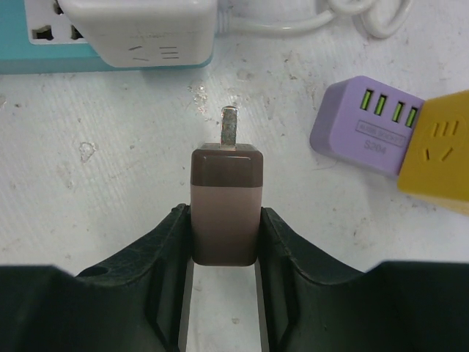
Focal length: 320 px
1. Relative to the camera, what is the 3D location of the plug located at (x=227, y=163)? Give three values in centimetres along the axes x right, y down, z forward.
[-0.1, -0.4, 11.3]
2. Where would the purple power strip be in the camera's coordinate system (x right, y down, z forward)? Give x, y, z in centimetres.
[7.8, -2.4, 18.9]
